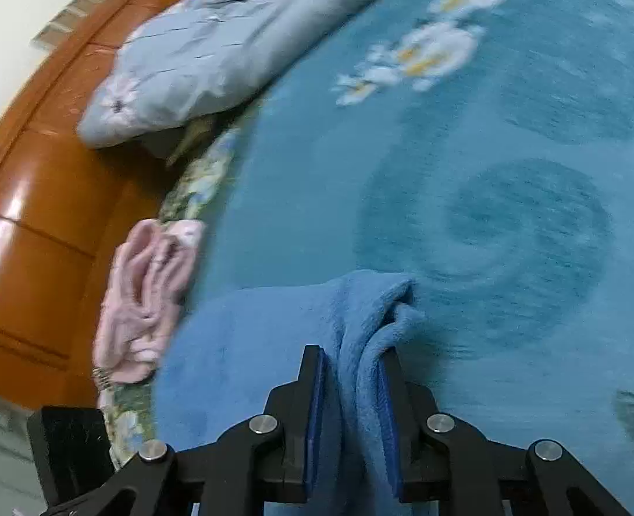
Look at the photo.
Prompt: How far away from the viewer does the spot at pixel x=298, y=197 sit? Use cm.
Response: 32 cm

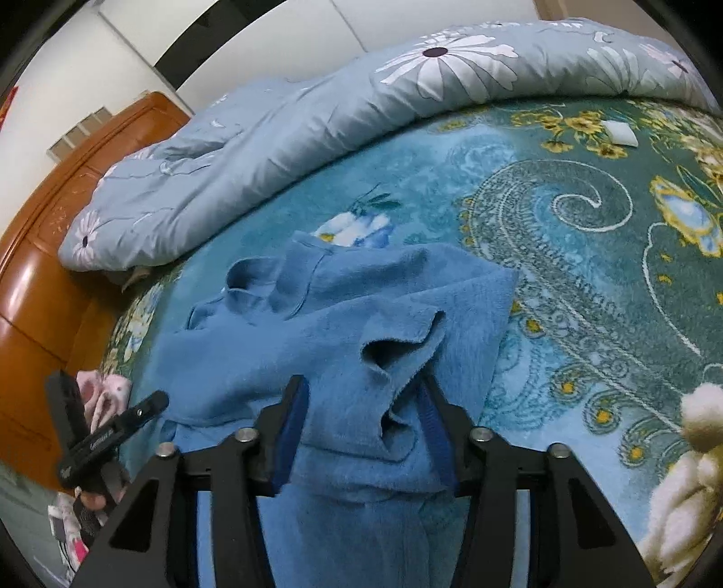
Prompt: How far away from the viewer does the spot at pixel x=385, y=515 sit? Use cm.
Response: 11 cm

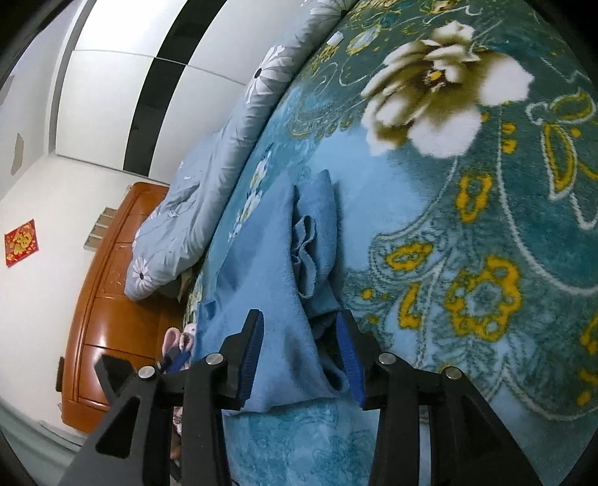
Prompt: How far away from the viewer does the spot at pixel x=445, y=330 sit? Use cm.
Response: 9 cm

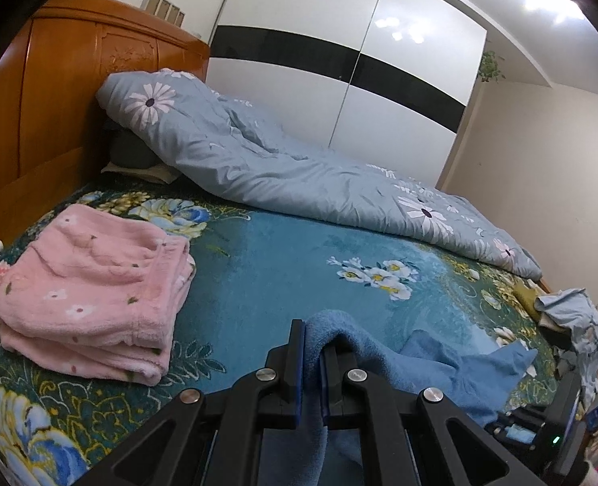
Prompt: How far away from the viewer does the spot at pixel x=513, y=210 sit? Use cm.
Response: 185 cm

